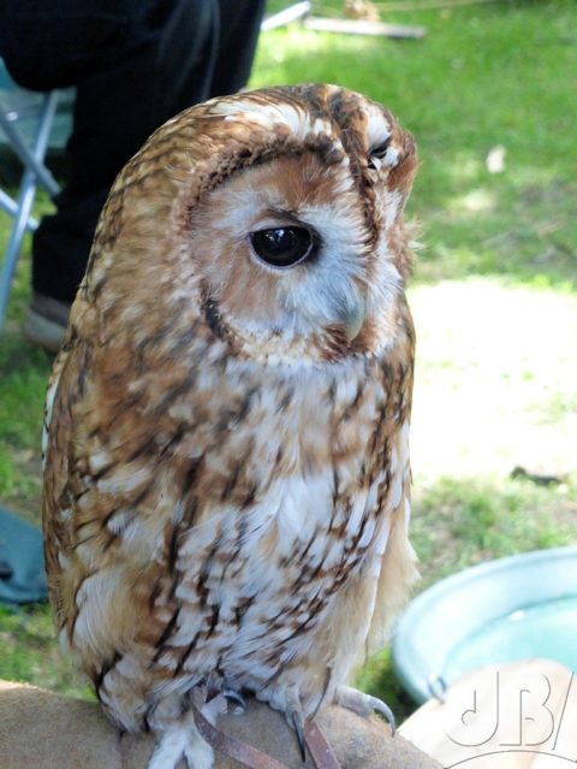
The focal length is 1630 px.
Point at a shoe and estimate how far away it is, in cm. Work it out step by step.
Pixel: (46, 321)
Edges: (46, 296), (49, 352)
Apparent size = √((49 − 46)² + (352 − 296)²) = 56 px
True size ≈ 8.0 cm
Distance from the camera = focal length × true size / apparent size = 1630 × 8.0 / 56 = 232.9 cm
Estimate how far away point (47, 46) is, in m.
1.993
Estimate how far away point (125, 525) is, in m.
1.263
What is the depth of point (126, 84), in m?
2.059
